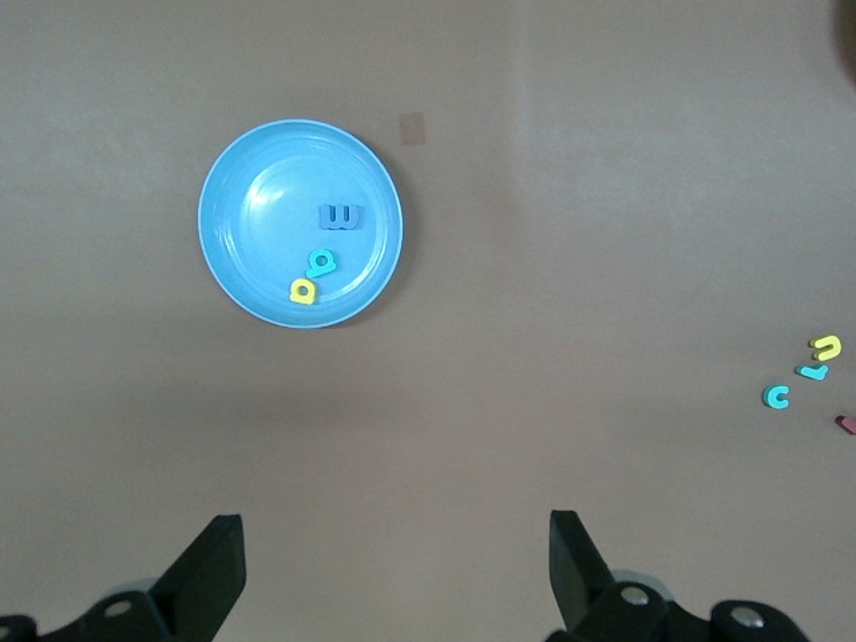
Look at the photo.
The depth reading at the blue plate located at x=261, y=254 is 20.5 inches.
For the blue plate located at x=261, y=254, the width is 7.8 inches.
